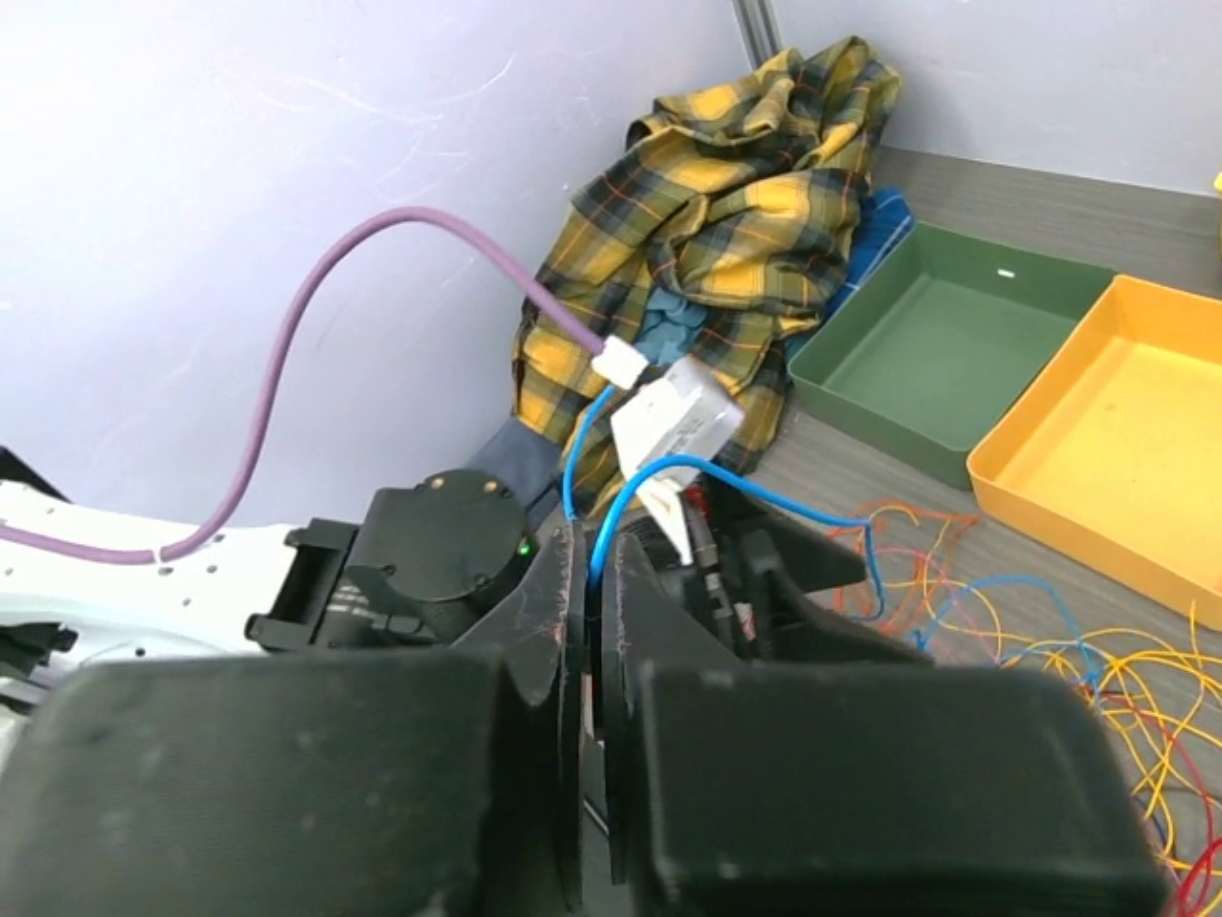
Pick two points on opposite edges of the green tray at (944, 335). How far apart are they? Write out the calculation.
Actual span ≈ 20.9 cm
Edges: (867, 442), (1002, 246)
Apparent span = √((1002 − 867)² + (442 − 246)²) = 238 px
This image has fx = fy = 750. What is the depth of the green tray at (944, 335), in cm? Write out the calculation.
Distance from the camera = focal length × actual span ÷ apparent span = 750 × 20.9 ÷ 238 = 65.9 cm
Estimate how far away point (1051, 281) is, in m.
0.621
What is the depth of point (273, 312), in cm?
68.0
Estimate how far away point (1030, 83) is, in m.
0.687
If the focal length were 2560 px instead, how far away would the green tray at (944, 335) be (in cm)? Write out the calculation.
Distance from the camera = focal length × actual span ÷ apparent span = 2560 × 20.9 ÷ 238 = 224.8 cm
